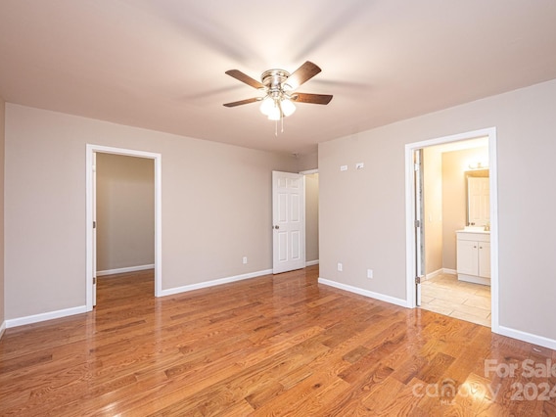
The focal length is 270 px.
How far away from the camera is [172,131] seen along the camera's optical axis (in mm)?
3942

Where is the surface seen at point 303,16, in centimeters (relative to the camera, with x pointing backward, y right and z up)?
(-162, 15, 117)

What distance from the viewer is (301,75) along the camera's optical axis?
5.98ft

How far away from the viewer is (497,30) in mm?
1768

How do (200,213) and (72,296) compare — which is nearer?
(72,296)

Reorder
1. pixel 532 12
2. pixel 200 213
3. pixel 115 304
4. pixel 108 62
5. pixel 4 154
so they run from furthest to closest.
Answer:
pixel 200 213 → pixel 115 304 → pixel 4 154 → pixel 108 62 → pixel 532 12

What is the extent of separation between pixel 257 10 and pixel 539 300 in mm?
3415

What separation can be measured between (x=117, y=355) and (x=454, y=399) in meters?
2.65

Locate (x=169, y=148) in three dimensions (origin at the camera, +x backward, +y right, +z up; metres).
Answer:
(-4.05, -1.67, 0.93)

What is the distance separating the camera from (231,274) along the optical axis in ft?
15.6

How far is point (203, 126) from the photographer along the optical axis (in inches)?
146

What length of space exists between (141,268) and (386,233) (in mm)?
5018

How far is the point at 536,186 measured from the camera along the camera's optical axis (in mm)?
2554

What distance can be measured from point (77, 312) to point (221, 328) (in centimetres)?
192

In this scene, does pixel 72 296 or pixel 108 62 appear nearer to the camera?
pixel 108 62

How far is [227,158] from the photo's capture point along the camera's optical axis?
473 cm

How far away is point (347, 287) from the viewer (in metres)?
4.21

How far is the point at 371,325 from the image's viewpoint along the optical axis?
2.96 metres

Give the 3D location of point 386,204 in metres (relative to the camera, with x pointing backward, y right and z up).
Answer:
(-3.69, 1.48, 0.06)

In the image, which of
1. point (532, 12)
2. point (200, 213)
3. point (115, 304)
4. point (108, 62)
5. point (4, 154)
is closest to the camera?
point (532, 12)

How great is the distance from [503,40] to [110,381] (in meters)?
3.75

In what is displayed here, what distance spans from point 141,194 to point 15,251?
3017 mm

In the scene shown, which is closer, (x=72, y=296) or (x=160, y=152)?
(x=72, y=296)
